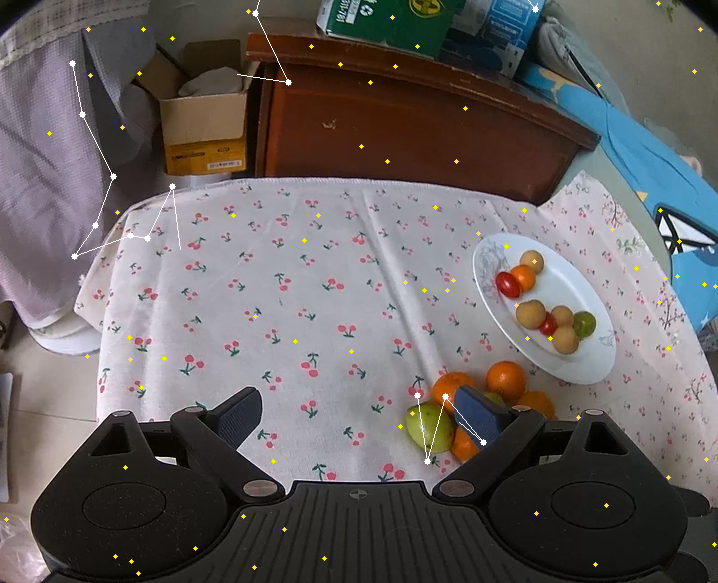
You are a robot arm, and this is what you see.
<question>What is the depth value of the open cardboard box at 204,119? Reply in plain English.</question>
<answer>It's 374mm away.</answer>
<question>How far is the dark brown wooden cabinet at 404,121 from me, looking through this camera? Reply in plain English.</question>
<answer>333mm or so.</answer>
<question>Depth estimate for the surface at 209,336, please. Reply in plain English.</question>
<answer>The surface at 209,336 sits about 221mm away.</answer>
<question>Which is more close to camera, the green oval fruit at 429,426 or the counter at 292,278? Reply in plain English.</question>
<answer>That would be the green oval fruit.</answer>
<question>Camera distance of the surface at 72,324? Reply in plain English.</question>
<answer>Approximately 424mm.</answer>
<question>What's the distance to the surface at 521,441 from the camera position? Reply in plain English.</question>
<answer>Maybe 77mm.</answer>
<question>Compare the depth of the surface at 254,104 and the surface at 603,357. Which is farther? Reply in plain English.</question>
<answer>The more distant is the surface at 254,104.</answer>
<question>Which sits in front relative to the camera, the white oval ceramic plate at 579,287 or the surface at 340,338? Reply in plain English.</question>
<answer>Going with the surface at 340,338.</answer>
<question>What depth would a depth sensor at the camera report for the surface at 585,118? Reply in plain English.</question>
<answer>Close to 383mm.</answer>
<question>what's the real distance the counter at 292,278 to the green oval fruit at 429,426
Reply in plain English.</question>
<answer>My estimate is 159mm.</answer>
